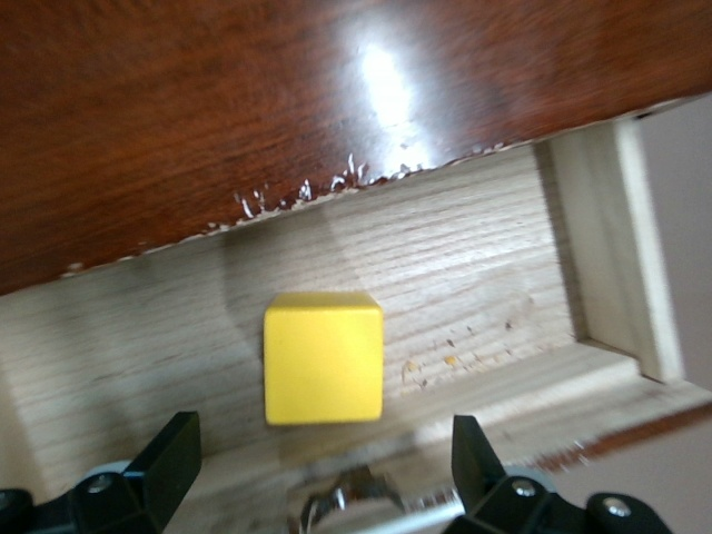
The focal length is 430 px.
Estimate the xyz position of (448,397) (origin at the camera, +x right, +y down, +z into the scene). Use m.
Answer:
(0.046, 0.066, 0.221)

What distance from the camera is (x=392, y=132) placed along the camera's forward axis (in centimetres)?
13.8

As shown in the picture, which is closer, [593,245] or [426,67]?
[426,67]

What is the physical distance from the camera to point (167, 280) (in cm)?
21.7

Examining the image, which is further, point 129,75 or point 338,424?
point 338,424

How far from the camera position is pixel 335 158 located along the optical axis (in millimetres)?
137

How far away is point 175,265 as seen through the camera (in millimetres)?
217

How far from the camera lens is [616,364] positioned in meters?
0.208

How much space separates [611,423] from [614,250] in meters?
0.079

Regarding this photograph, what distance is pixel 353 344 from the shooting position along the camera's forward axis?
18.2 cm

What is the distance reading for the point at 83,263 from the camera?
0.131 m

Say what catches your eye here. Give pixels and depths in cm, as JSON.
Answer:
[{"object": "yellow block", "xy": [324, 358], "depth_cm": 18.1}]

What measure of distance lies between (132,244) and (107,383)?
0.404 ft

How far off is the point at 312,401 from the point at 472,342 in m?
0.100

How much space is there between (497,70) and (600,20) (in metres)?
0.040

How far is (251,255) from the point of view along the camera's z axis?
220 mm

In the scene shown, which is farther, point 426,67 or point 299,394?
point 299,394

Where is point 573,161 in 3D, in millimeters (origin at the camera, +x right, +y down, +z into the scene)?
(108, -54, 215)
